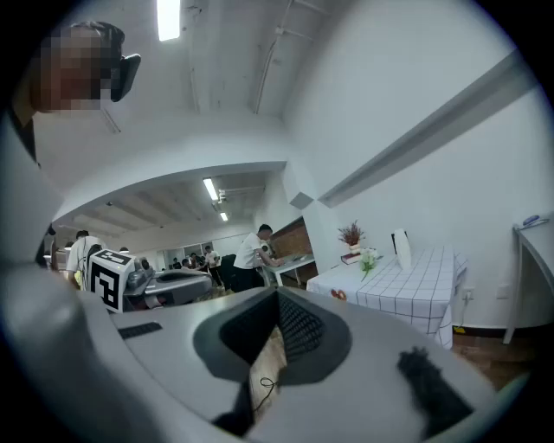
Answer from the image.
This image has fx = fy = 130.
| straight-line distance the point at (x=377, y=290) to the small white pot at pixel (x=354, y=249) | 0.60 m |
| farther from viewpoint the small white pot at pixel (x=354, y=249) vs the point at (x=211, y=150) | The point at (x=211, y=150) |
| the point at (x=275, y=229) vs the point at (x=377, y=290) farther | The point at (x=275, y=229) |
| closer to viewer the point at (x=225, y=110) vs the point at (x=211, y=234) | The point at (x=225, y=110) |
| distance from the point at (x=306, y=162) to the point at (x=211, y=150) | 1.25 m |
